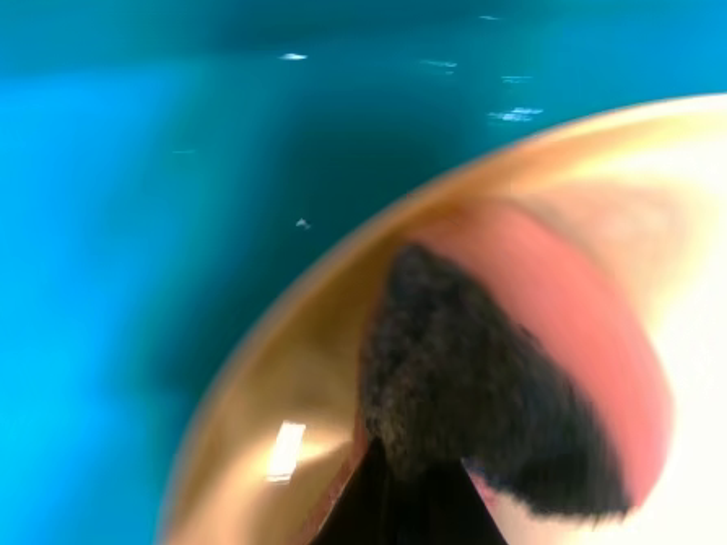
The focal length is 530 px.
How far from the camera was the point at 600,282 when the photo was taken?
0.10 meters

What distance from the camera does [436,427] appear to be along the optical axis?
0.09 m

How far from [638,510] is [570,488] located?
19 mm

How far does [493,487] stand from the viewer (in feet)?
0.36

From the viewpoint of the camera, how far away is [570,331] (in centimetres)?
10.0

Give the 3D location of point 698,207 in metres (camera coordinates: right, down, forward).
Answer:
(0.065, -0.013, 0.096)

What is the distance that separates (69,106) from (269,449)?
0.07 m

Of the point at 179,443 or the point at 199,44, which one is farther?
the point at 179,443

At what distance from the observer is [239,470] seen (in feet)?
0.37

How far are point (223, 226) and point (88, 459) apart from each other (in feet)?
0.18

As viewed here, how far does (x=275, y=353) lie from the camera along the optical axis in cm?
10.5

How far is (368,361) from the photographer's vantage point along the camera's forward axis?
100mm

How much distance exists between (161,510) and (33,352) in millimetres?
40

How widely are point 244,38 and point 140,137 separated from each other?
24 millimetres

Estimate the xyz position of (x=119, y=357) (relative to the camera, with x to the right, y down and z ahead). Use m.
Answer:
(-0.045, 0.016, 0.102)

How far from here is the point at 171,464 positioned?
10.8 centimetres

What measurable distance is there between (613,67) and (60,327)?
4.22 inches

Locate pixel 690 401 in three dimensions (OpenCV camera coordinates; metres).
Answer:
(0.071, 0.028, 0.107)

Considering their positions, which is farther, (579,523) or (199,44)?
(579,523)

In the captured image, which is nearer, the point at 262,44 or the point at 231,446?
the point at 262,44

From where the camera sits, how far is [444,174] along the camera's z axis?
0.09 meters
